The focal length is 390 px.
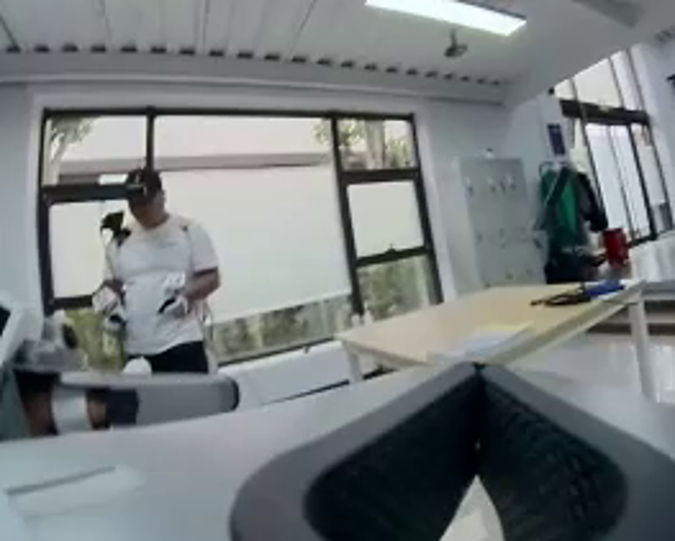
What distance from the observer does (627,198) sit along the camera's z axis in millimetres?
3954

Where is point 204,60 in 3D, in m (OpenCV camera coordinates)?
(-1.185, -1.618, 3.012)

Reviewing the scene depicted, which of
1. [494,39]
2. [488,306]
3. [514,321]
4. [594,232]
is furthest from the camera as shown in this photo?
[594,232]

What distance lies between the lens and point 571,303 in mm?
1233

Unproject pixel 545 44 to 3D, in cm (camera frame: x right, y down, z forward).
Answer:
(189.2, -217.0, 293.3)

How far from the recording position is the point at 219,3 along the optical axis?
235.1cm

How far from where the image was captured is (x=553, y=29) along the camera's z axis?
2.627 meters

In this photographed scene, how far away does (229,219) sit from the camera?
353.3 cm

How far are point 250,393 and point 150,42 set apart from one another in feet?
8.956

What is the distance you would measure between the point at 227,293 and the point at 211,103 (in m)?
1.605

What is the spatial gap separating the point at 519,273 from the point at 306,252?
1.998 m

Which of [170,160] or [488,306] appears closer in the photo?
[488,306]

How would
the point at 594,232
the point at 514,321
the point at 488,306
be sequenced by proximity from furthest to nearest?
the point at 594,232
the point at 488,306
the point at 514,321

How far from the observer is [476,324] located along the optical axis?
4.410ft

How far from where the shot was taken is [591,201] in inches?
151.44

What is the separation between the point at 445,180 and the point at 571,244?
1742 mm

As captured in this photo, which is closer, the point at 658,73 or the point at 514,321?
the point at 514,321

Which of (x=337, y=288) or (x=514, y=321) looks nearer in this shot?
(x=514, y=321)

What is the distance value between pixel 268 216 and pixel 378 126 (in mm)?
1422

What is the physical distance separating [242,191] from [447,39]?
225.9 cm

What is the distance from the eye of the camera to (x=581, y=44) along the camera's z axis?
2.728m

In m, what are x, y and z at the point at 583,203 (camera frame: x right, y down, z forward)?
(2.798, -0.692, 3.823)

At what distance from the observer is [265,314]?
3588 millimetres
